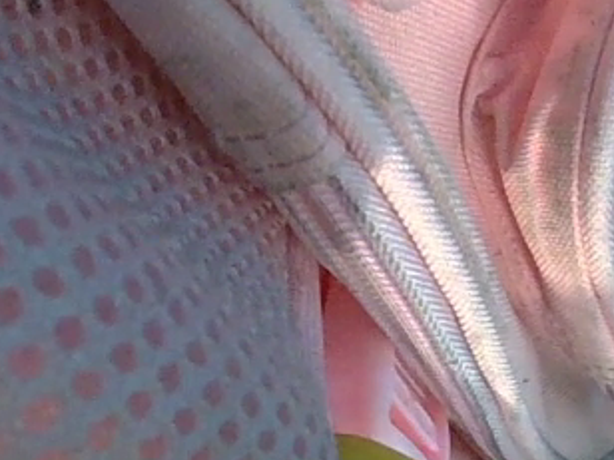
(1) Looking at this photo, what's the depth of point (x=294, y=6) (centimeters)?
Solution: 7.2 cm
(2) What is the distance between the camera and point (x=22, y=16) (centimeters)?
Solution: 6.5 cm
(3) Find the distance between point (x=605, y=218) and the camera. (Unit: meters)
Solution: 0.107 m
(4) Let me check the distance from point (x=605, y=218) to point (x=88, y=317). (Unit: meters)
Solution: 0.077 m
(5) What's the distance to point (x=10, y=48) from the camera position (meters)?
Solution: 0.063 m
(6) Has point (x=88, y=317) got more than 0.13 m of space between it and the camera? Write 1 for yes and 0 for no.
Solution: 0
